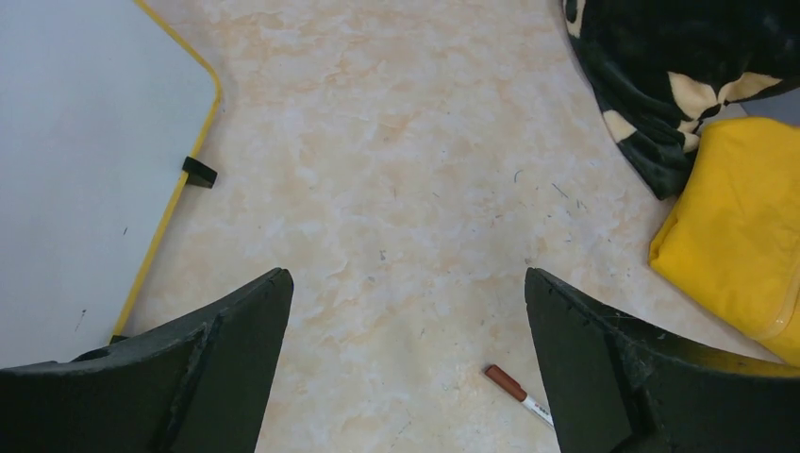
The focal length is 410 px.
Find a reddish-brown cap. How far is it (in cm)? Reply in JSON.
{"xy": [495, 373], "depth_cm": 36.9}
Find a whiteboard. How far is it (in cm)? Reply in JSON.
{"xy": [109, 94], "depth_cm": 30.3}
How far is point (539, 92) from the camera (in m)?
0.526
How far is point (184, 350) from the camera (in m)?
0.081
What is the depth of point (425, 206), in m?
0.428
